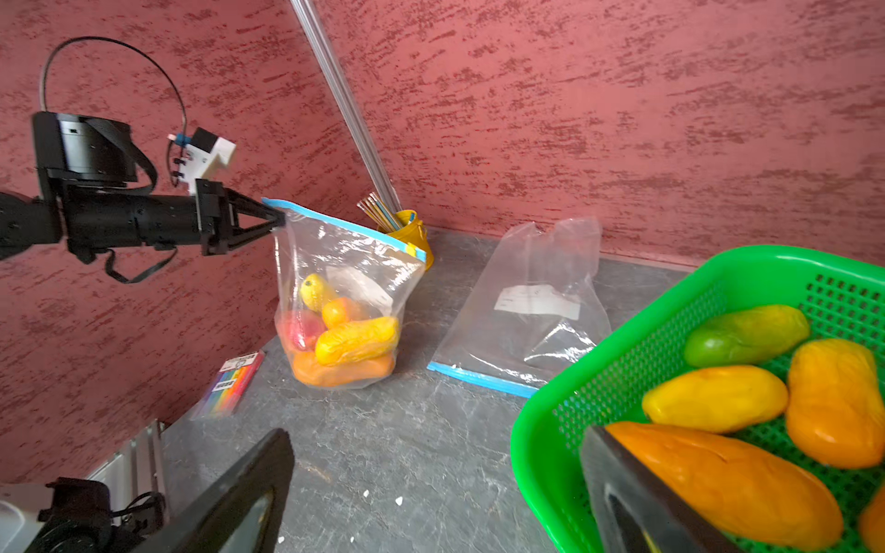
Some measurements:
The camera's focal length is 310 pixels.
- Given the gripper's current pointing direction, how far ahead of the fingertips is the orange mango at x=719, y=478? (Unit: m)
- roughly 0.084 metres
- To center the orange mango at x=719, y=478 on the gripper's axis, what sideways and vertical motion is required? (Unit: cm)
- 21.3 centimetres to the right / 14.9 centimetres down
